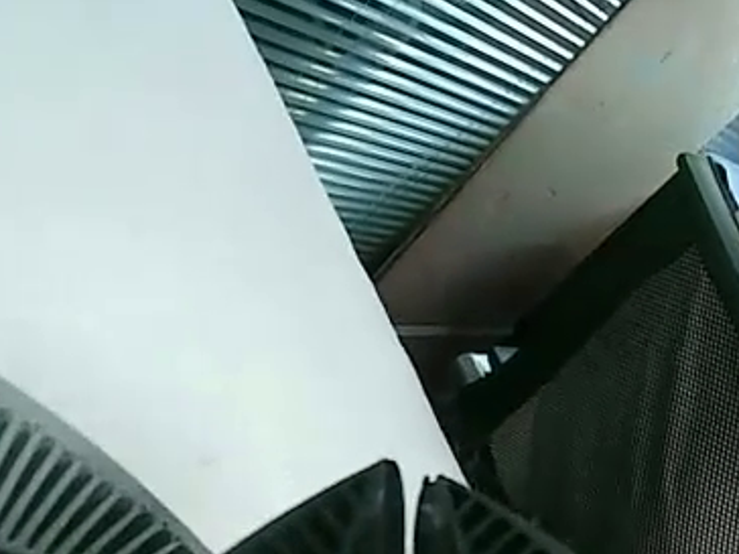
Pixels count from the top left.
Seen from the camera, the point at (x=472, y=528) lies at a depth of 11 centimetres.
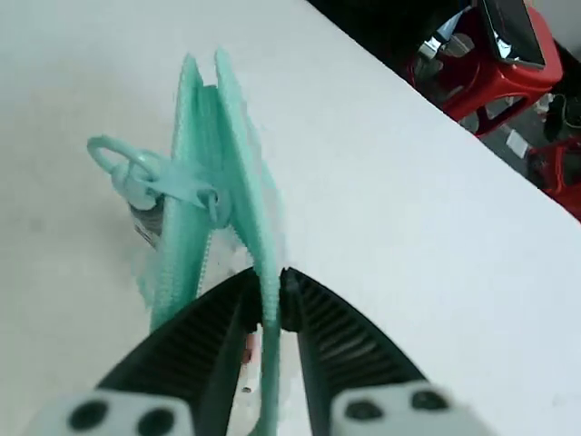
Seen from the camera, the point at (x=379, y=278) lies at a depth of 36 centimetres.
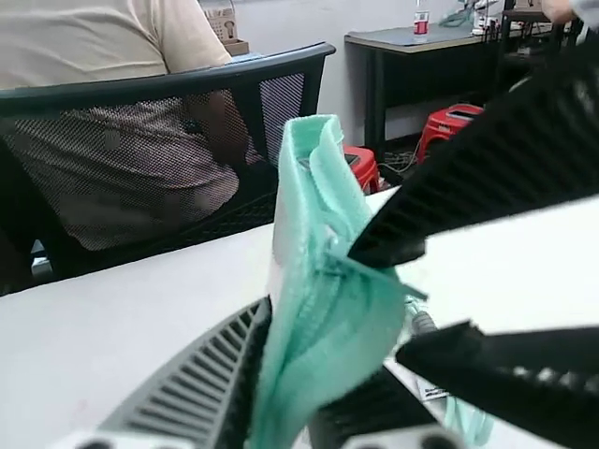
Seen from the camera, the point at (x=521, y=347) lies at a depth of 8 centimetres.
